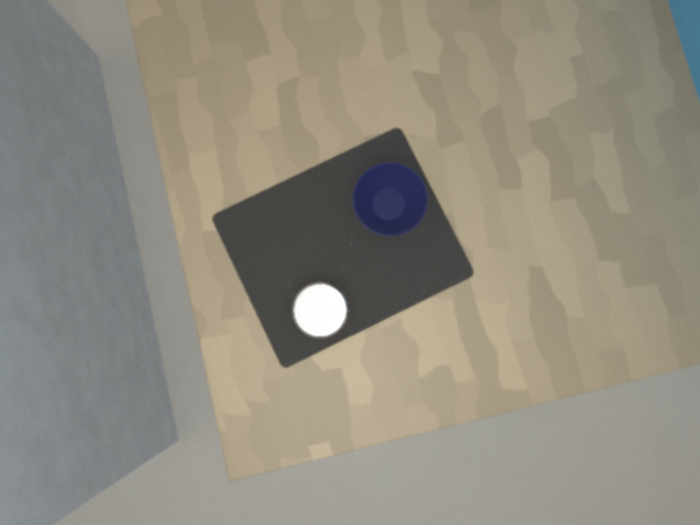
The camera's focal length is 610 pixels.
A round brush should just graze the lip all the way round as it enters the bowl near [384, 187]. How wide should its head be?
11.2 centimetres
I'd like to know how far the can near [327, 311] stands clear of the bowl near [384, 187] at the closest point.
10.2 centimetres
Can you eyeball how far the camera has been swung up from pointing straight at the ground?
6°
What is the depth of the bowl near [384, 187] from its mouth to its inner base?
4.0 centimetres
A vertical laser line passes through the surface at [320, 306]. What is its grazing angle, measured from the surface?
90°
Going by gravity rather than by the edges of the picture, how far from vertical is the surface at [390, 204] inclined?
90°
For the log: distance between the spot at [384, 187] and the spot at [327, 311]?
22.1 centimetres
